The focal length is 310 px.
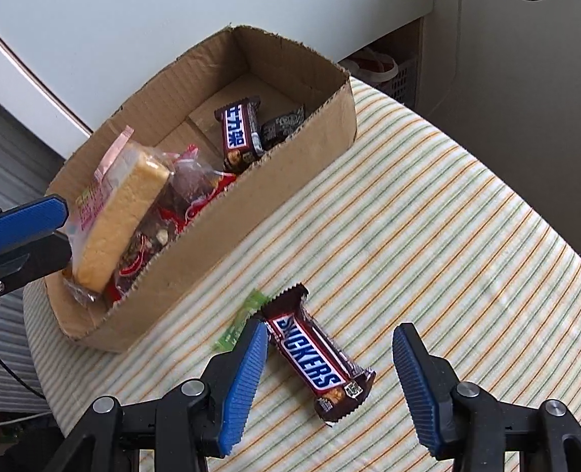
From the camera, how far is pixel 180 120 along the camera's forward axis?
294 millimetres

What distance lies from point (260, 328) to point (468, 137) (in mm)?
733

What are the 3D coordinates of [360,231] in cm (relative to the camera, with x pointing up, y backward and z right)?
(0.3, -20.7, 4.7)

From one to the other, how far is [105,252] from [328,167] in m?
0.18

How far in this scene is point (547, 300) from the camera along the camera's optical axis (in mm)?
155

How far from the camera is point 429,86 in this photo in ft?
2.11

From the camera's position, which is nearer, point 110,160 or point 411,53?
point 110,160

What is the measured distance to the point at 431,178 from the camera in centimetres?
20.7

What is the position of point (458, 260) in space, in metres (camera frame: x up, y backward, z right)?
(-0.016, -0.183, 0.109)

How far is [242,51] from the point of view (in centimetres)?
27.6

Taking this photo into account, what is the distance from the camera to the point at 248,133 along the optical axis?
0.23m

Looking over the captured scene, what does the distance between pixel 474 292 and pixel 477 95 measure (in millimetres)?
553

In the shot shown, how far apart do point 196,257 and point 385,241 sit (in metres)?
0.12

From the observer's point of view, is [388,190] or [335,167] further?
[335,167]

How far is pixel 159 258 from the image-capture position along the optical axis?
0.554 feet

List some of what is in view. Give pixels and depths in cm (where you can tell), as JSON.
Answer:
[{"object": "wrapped bread slice", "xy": [123, 224], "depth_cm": 20.3}, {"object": "basket", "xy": [396, 72], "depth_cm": 56.8}, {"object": "striped cloth", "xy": [477, 284], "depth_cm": 17.4}, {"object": "cardboard box", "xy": [274, 183], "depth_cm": 20.0}, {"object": "small green packet", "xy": [244, 319]}]

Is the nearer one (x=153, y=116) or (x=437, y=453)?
(x=437, y=453)

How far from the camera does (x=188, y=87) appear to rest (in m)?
0.28
